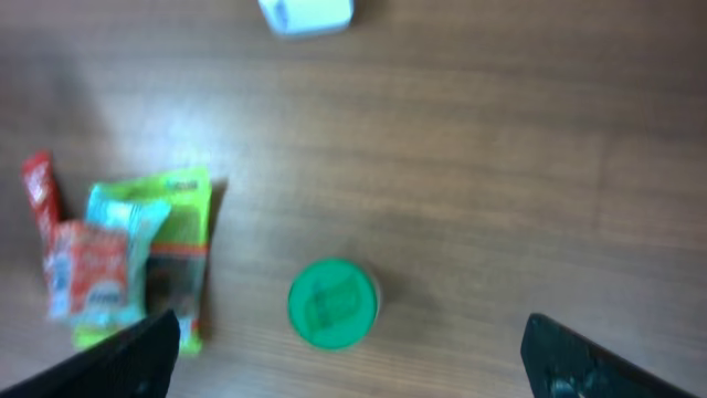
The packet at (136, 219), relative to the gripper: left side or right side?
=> left
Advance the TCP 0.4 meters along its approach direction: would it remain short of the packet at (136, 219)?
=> No.
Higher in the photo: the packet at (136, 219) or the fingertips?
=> The packet at (136, 219).
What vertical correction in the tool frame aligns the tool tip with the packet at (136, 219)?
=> Down: 0.088 meters.
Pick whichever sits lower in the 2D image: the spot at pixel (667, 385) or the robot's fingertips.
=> The spot at pixel (667, 385).
